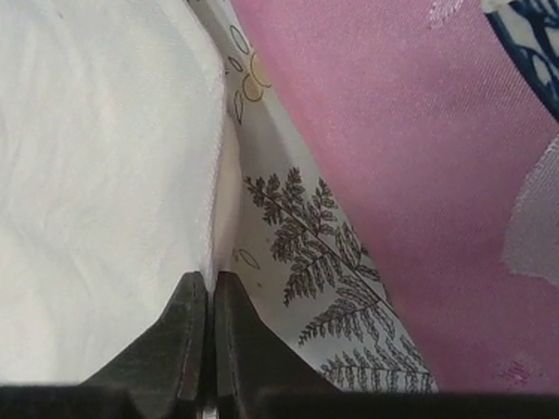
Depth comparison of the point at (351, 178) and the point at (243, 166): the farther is the point at (243, 166).
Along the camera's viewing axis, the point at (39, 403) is 3 cm out.
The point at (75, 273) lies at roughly 24 cm from the camera.
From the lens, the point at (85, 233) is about 23 cm away.
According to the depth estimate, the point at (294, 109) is 15 cm from the camera.
